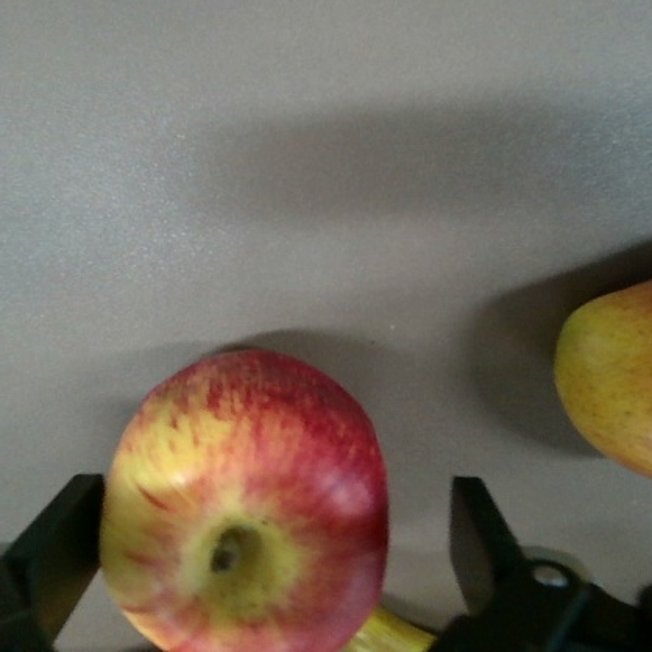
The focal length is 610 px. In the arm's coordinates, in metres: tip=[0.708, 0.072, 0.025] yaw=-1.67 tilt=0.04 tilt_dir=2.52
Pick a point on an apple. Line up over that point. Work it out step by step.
Apple: at (247, 504)
Spot straight below the gripper: (279, 512)
Offset right in the image ≈ -0.004 m
Offset up in the image ≈ 0.020 m
Image right, in the arm's axes = (cos(yaw), sin(yaw)) = (cos(-1.67), sin(-1.67)) = (-0.099, -0.995)
Image up, in the arm's axes = (-sin(yaw), cos(yaw)) = (0.995, -0.099)
Move = offset right · image right + offset up · image up = -0.004 · (-0.099, -0.995) + 0.020 · (0.995, -0.099) = (0.020, 0.002) m
New position = tip + move = (0.708, 0.072) + (0.020, 0.002) = (0.728, 0.074) m
Length of the move = √(0.020² + 0.002²) = 0.02010 m
Lined up to begin with (within 0.02 m)? 0.02010 ≥ 0.02, so no
